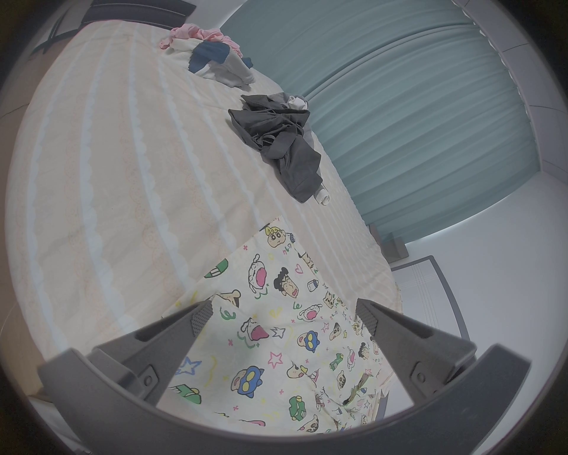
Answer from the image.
depth of the spot at pixel (364, 279): 0.592 m
depth of the spot at pixel (224, 114): 0.318 m
depth of the spot at pixel (225, 258): 0.191 m
depth of the spot at pixel (364, 160): 1.210 m
